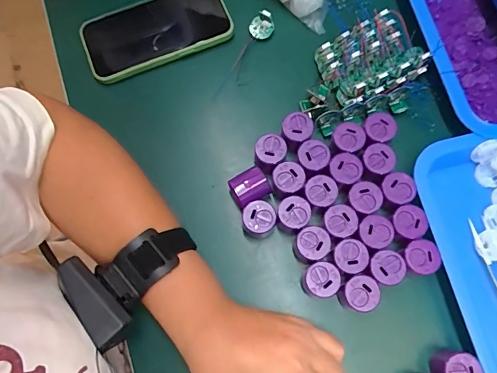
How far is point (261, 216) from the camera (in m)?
0.344
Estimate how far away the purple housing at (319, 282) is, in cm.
34.4
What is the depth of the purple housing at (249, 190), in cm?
36.8
